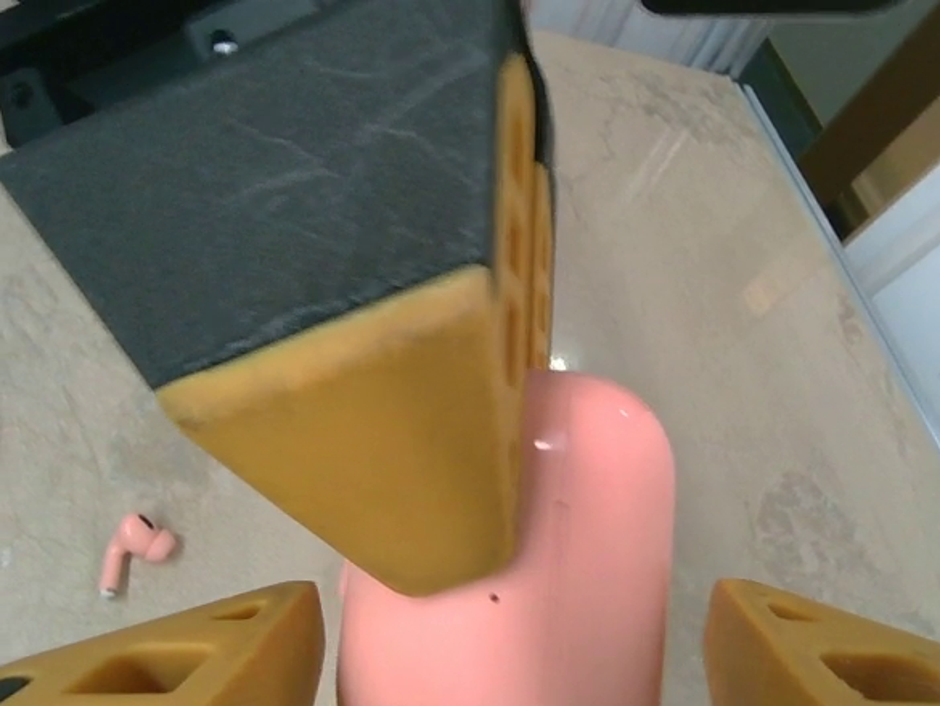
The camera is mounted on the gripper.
lateral offset of the pink earbud at x=137, y=537 from the gripper fingers?
(A) left: 15cm
(B) right: 15cm
(A) left: 15cm

How far does the arm still need to advance before the fingertips are even with the pink earbud at x=137, y=537?
(A) 28cm
(B) 19cm
(C) 13cm
(D) 42cm
(C) 13cm

